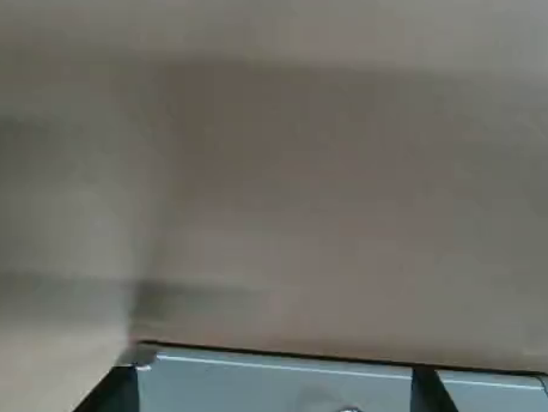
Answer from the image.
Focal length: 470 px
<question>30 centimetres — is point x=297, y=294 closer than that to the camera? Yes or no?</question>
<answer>yes</answer>
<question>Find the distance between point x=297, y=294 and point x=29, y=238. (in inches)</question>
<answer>5.4 inches</answer>
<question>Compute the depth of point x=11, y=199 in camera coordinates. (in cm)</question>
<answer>23.0 centimetres</answer>
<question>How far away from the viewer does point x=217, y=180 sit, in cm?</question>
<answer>21.4 centimetres</answer>
